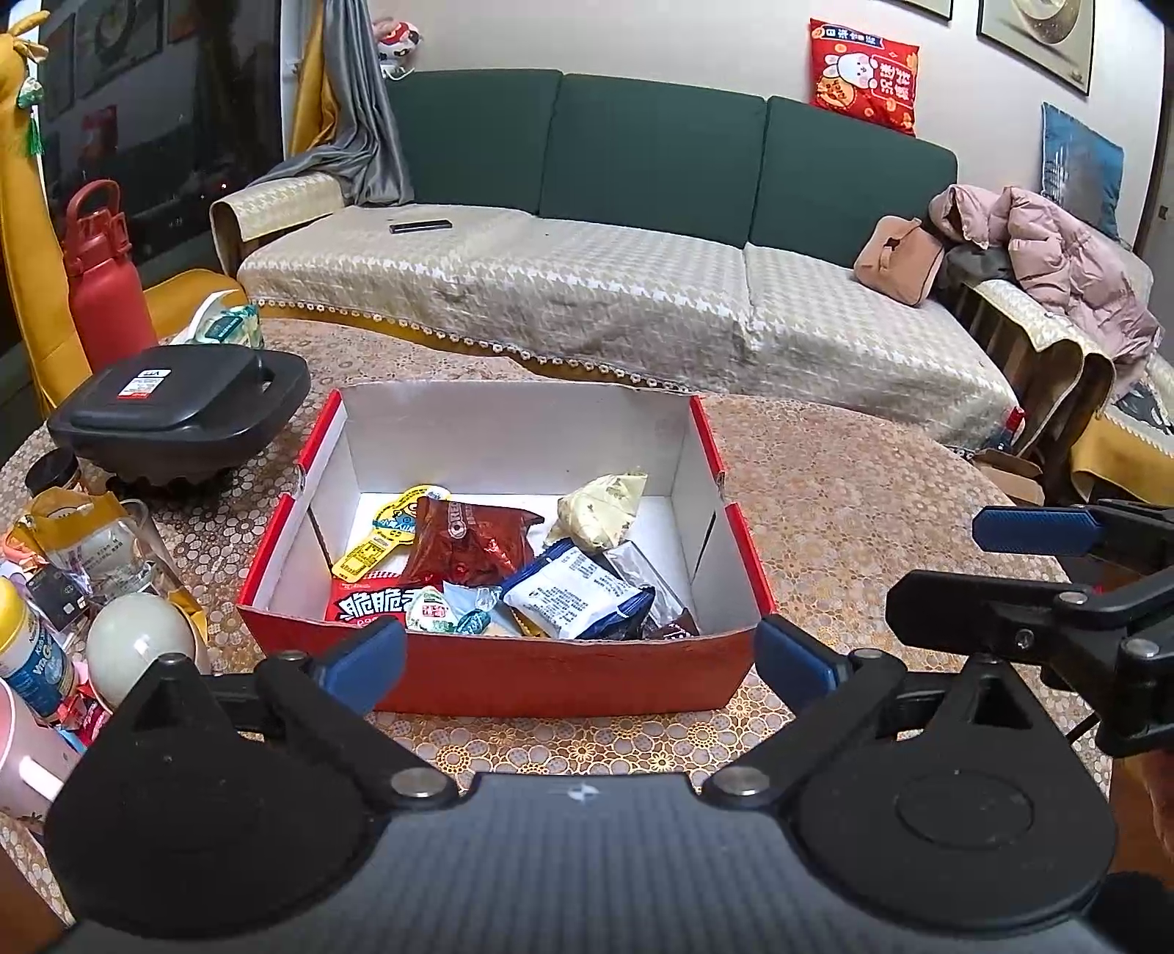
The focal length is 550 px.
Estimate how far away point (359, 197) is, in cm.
148.5
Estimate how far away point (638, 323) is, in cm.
105.5
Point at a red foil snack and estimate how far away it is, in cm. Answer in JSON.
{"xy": [470, 544], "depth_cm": 36.4}
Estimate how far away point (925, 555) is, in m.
0.449
